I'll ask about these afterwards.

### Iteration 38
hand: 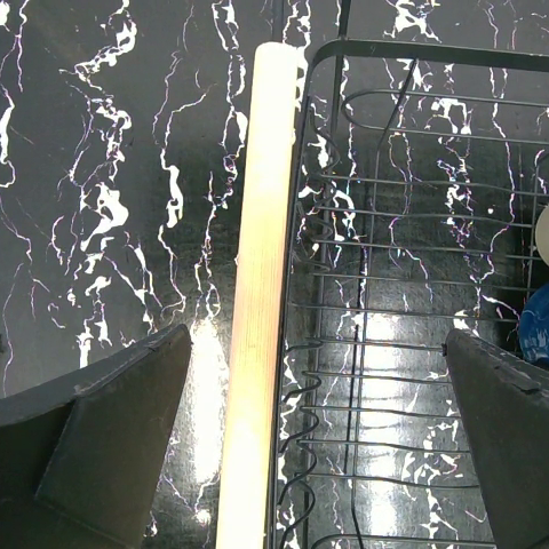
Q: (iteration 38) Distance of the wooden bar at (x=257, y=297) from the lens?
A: 0.177 m

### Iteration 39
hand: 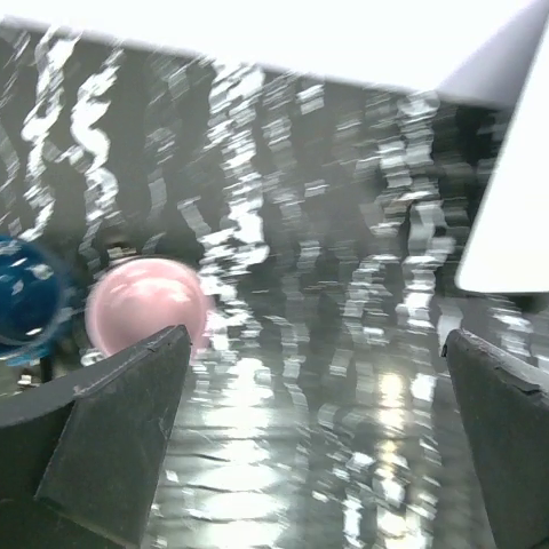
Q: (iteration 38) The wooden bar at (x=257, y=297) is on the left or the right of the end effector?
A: left

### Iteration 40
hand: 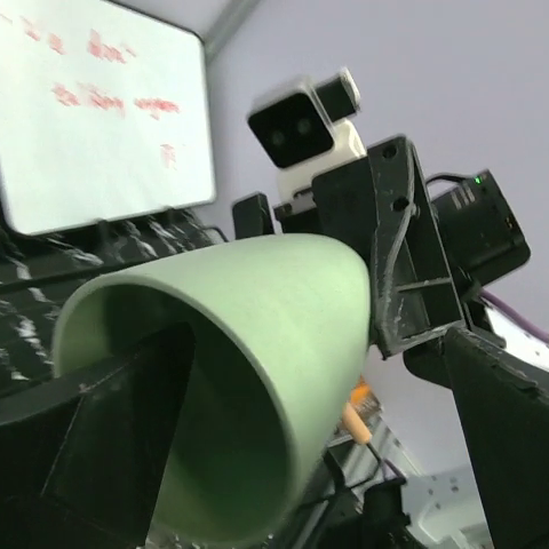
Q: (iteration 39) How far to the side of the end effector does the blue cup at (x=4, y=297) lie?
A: 0.258 m to the left
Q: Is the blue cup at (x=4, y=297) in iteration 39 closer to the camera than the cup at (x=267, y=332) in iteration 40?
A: no
